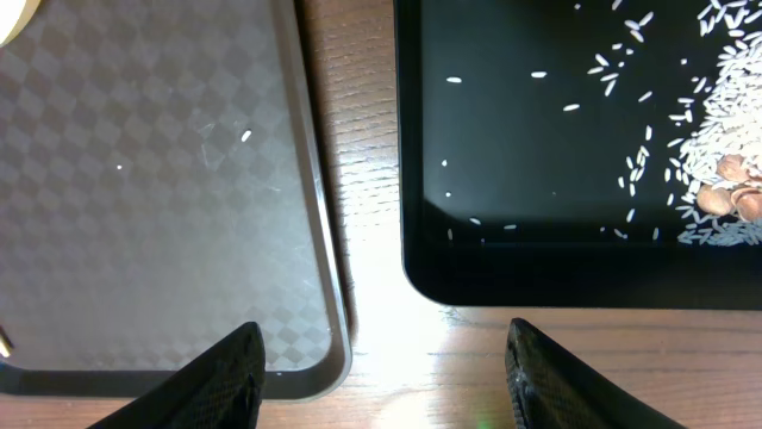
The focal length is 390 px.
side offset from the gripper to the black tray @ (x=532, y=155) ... right by 7.5 cm
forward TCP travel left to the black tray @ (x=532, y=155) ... 11.1 cm
